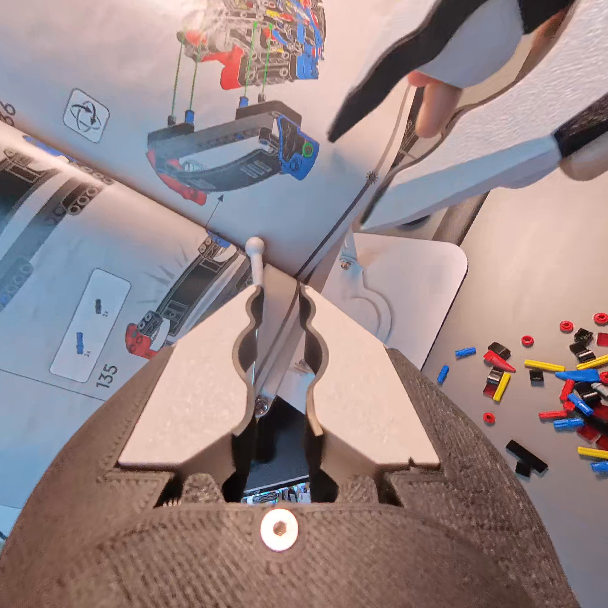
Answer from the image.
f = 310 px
The white book stand at (416, 288) or the spot at pixel (115, 470), which one's closer?
the spot at pixel (115, 470)
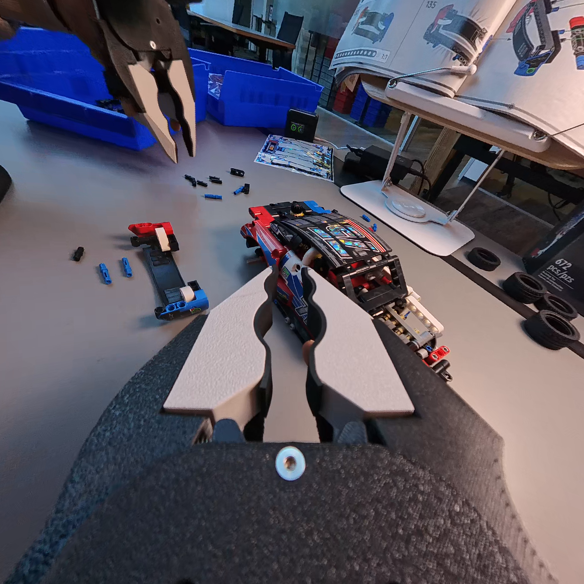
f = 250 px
The side panel at (167, 268) or the spot at pixel (355, 119), which one's closer?
the side panel at (167, 268)
